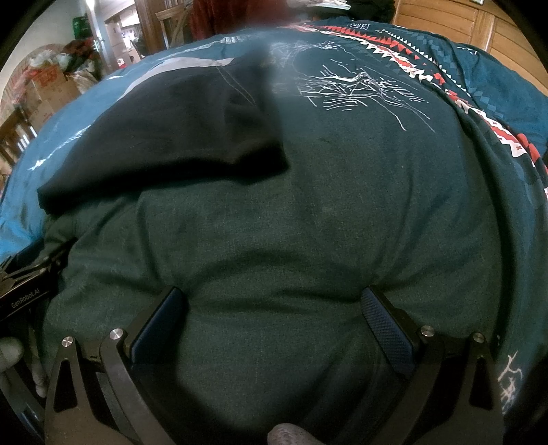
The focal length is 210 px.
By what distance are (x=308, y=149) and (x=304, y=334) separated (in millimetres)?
114

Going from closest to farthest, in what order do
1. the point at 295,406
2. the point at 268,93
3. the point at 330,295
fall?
the point at 295,406 → the point at 330,295 → the point at 268,93

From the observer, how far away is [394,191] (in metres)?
0.113

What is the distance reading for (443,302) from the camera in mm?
81

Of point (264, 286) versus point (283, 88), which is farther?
point (283, 88)

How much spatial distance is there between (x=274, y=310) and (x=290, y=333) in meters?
0.014

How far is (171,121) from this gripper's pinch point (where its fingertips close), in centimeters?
14.5

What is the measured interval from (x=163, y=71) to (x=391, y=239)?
0.357 m

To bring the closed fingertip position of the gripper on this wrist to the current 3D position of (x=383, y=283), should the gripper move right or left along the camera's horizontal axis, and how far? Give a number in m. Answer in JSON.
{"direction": "right", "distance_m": 0.057}

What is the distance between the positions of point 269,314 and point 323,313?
1.01 inches

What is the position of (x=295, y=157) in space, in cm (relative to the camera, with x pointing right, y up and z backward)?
(1.5, 4.7, -13.2)

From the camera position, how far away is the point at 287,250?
101mm

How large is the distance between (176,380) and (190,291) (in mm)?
48

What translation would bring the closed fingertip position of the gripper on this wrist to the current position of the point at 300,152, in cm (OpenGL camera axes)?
(1.8, 8.8, -0.5)

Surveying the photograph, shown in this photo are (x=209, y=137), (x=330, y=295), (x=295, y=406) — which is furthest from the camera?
(x=209, y=137)

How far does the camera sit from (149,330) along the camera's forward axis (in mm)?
69

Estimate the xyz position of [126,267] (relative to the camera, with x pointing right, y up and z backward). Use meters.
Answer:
(-0.086, -0.023, -0.102)

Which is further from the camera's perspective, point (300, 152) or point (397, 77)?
point (397, 77)

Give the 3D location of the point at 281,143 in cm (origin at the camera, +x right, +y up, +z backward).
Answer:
(0.7, 6.0, -14.0)

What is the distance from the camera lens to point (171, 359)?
0.263 ft

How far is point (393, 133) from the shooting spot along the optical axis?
134 millimetres

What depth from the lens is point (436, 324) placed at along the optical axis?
77 millimetres

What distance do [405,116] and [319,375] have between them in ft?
0.676

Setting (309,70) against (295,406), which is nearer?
(295,406)

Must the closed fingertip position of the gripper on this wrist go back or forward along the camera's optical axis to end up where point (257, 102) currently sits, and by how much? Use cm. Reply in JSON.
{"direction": "forward", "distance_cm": 3.4}

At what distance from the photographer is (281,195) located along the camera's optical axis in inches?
4.60

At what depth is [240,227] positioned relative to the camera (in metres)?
0.108
